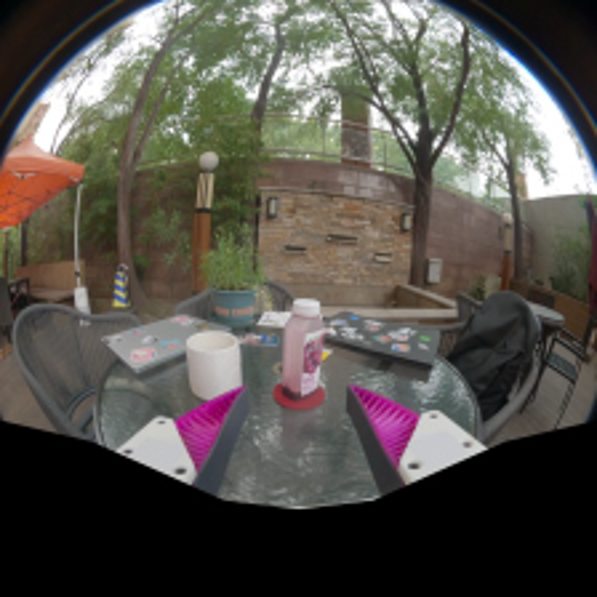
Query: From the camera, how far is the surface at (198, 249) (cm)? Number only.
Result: 238.9
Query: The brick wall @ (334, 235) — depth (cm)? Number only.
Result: 330.4
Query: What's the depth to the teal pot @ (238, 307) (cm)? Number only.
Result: 65.3
